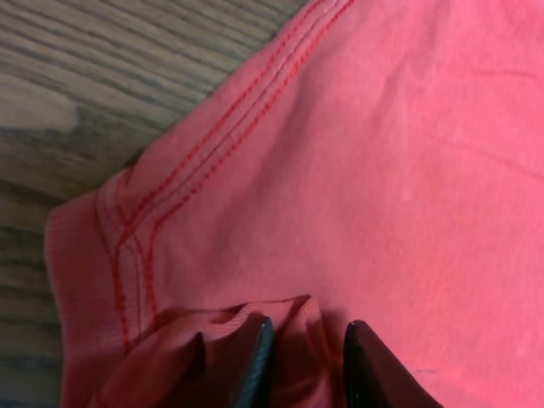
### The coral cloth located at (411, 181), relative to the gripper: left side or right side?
Right.

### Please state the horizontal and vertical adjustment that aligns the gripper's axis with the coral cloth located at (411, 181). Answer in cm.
Right: 3.6 cm, up: 2.3 cm.

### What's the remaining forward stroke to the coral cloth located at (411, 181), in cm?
4.8 cm.

